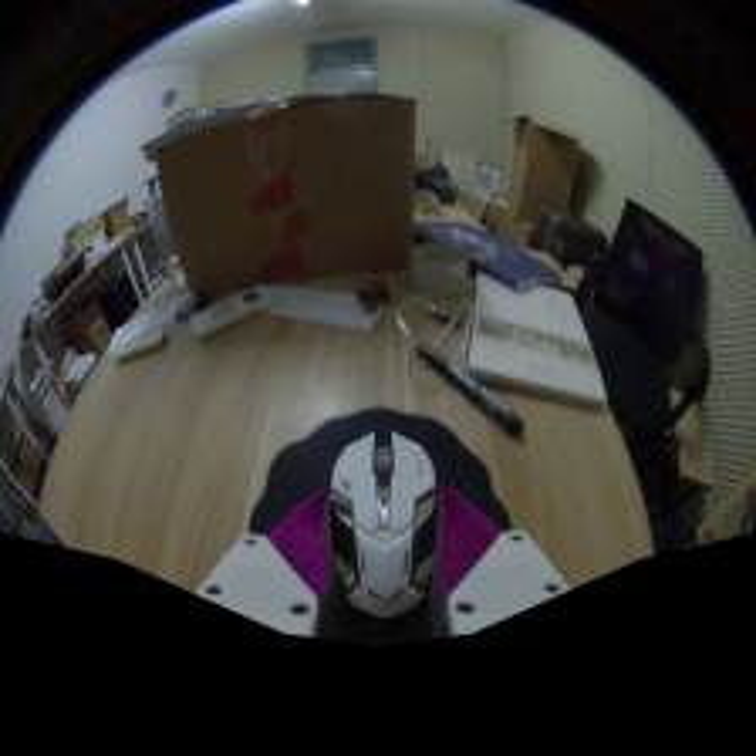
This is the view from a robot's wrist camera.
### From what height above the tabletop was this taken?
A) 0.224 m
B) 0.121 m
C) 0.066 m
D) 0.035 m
A) 0.224 m

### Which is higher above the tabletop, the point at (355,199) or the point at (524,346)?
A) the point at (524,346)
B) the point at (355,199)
B) the point at (355,199)

